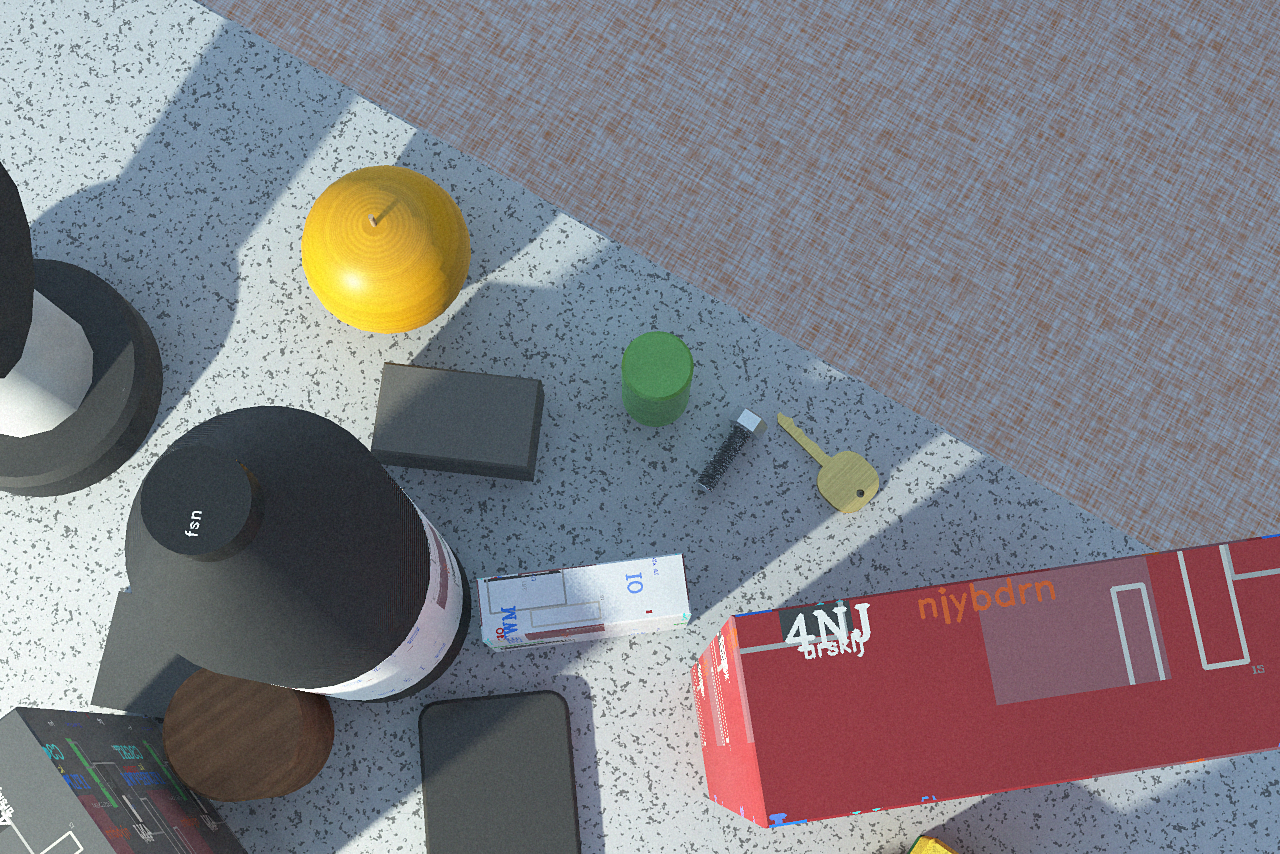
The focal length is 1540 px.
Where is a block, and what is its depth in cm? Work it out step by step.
Pixel: (458, 421)
Edge pixels: (376, 412), (539, 431)
Size in pixels = √((539 − 376)² + (431 − 412)²) = 164 px
Actual size ≈ 7.5 cm
Depth = focal length × actual size / size in pixels = 1540 × 7.5 / 164 = 70.4 cm
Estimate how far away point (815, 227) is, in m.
1.588
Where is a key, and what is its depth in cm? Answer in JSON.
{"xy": [837, 472], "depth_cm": 73.3}
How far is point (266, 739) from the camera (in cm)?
63.7
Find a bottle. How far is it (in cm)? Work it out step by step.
Pixel: (294, 560)
Edge pixels: (275, 684), (329, 420)
Size in pixels = √((329 − 275)² + (684 − 420)²) = 269 px
Actual size ≈ 8.5 cm
Depth = focal length × actual size / size in pixels = 1540 × 8.5 / 269 = 48.7 cm
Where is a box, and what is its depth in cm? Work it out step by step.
Pixel: (993, 683)
Edge pixels: (981, 578), (1012, 790)
Size in pixels = √((1012 − 981)² + (790 − 578)²) = 214 px
Actual size ≈ 5.9 cm
Depth = focal length × actual size / size in pixels = 1540 × 5.9 / 214 = 42.5 cm
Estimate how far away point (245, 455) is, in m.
0.452
